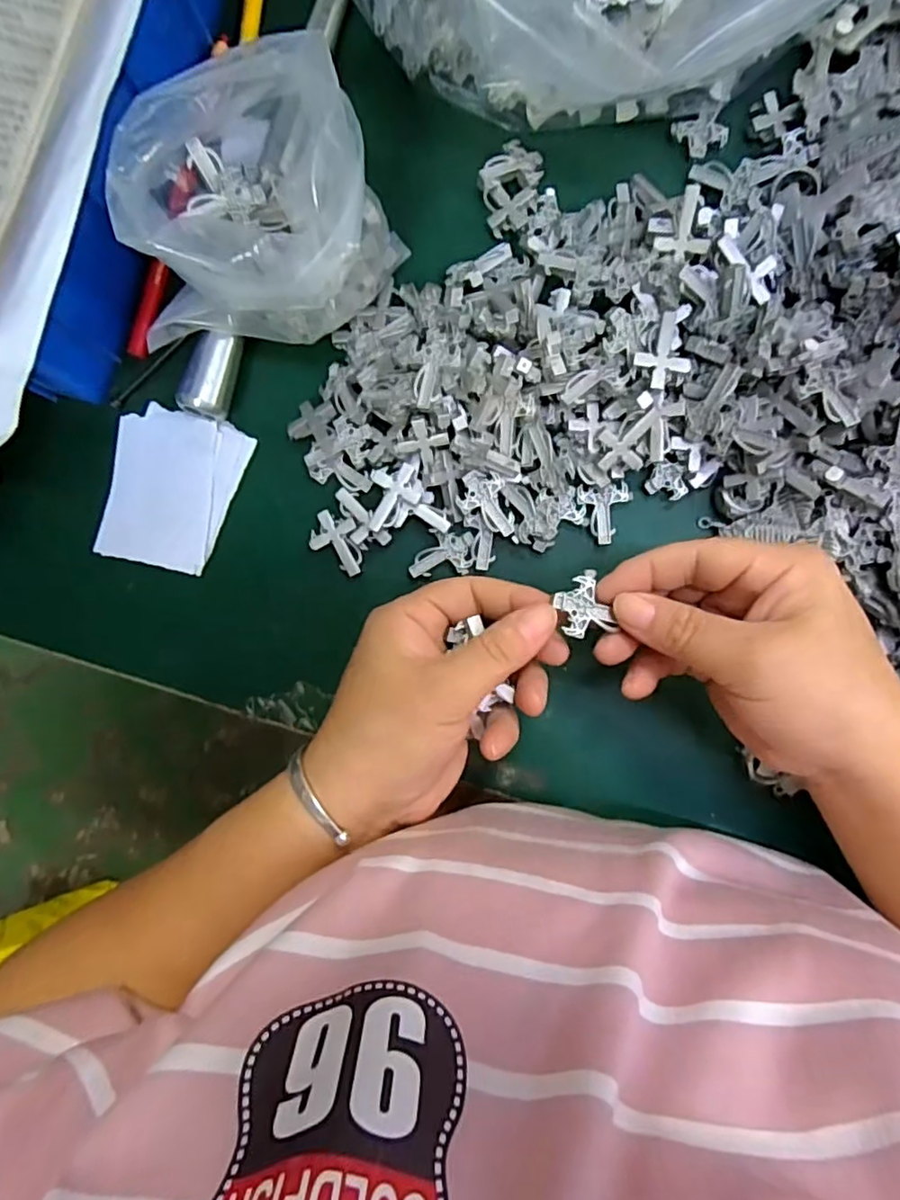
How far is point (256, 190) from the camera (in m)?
0.220
